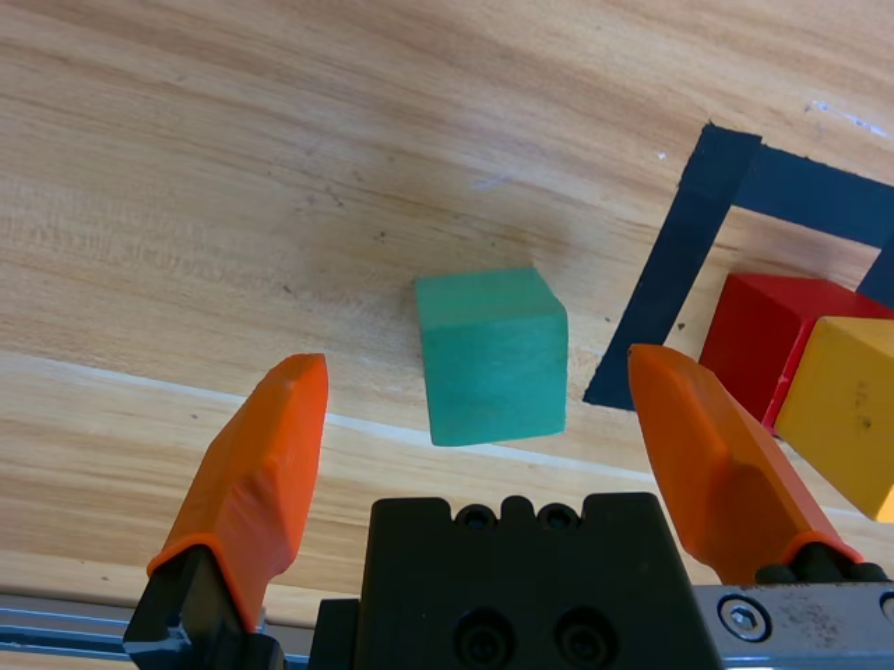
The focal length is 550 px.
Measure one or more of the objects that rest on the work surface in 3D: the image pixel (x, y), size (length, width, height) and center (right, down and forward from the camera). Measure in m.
green cube: [495, 345]; [0.040, 0.039, 0.041]; [0.012, 0.004, 0.172] m

